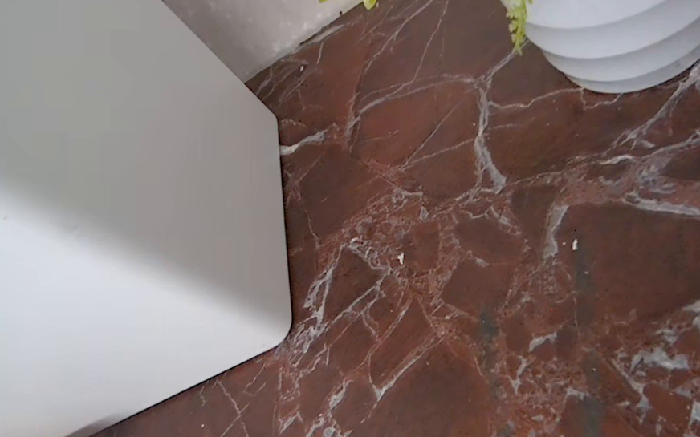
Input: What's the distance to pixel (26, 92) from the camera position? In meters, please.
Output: I'd estimate 0.254 m.
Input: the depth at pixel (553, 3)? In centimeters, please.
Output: Somewhere near 22.6 cm.
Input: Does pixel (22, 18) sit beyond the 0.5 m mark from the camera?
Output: No
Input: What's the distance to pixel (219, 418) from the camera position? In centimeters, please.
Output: Roughly 35.4 cm from the viewpoint.
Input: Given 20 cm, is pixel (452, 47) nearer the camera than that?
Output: No
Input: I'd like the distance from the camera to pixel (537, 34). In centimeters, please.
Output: Roughly 25.9 cm.
